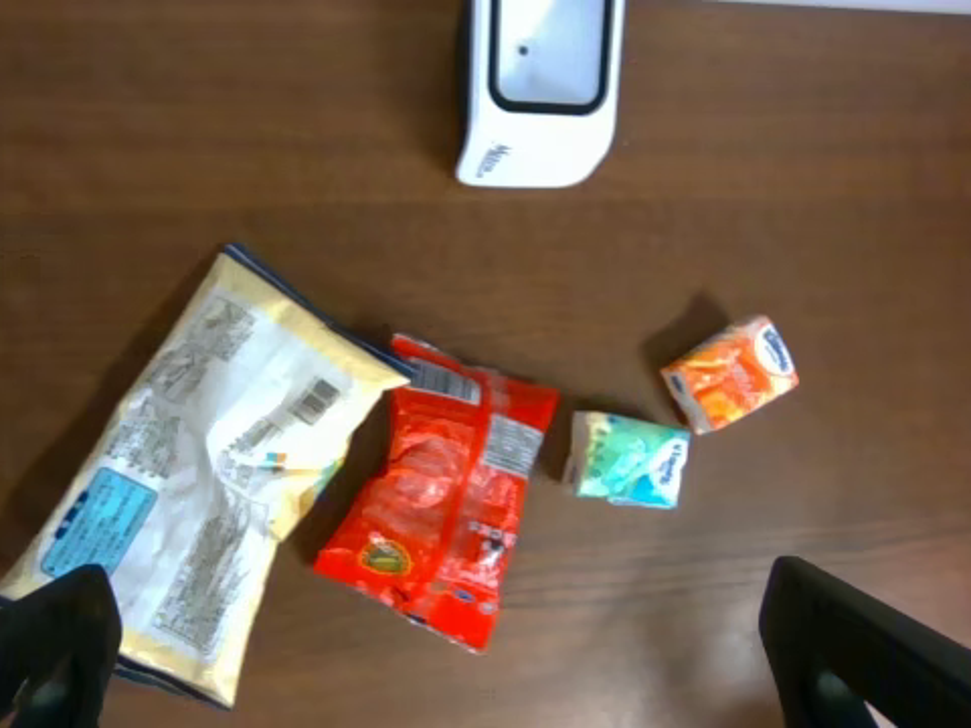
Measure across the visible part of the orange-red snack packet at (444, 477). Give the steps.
Real span: about 15.2 cm
Edge pixels: (398, 612), (482, 371)
Span in pixels = sqrt((482 - 398)^2 + (612 - 371)^2) = 255 px
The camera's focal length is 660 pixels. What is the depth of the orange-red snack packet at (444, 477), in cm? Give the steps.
Distance = focal length * real span / span in pixels = 660 * 15.2 / 255 = 39.3 cm
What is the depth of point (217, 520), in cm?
34.6
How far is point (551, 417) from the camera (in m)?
0.410
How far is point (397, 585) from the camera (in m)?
0.382
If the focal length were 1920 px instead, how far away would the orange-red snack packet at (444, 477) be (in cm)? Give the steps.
Distance = focal length * real span / span in pixels = 1920 * 15.2 / 255 = 114.4 cm
